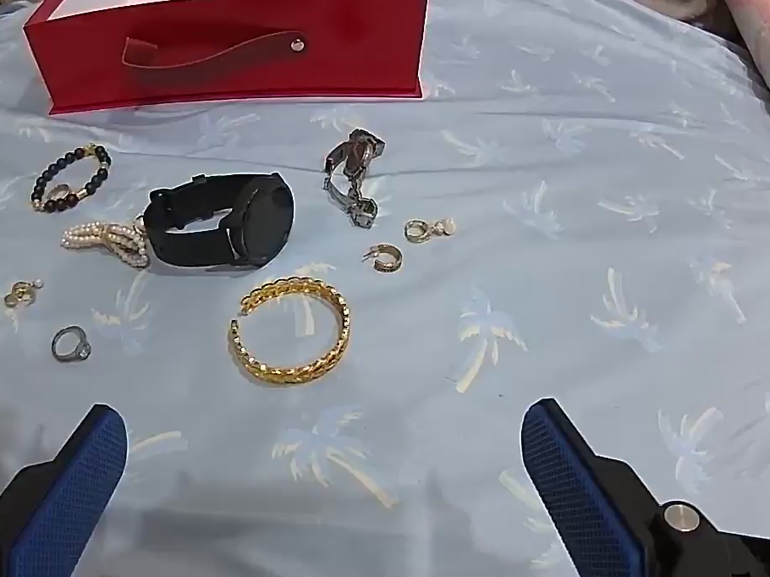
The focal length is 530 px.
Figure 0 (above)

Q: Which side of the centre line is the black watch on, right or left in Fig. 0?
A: left
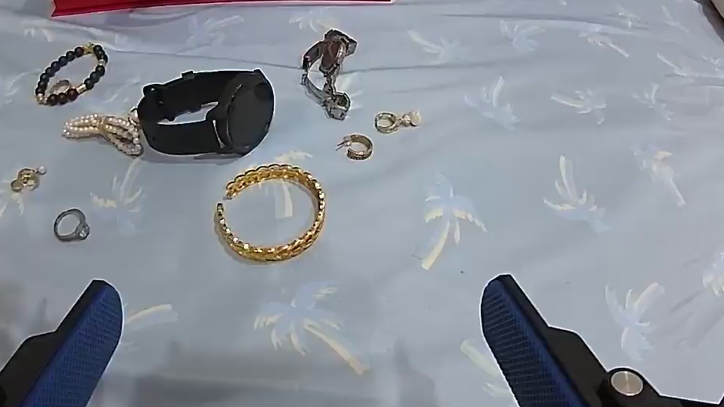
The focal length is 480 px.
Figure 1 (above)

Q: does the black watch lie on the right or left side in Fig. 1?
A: left
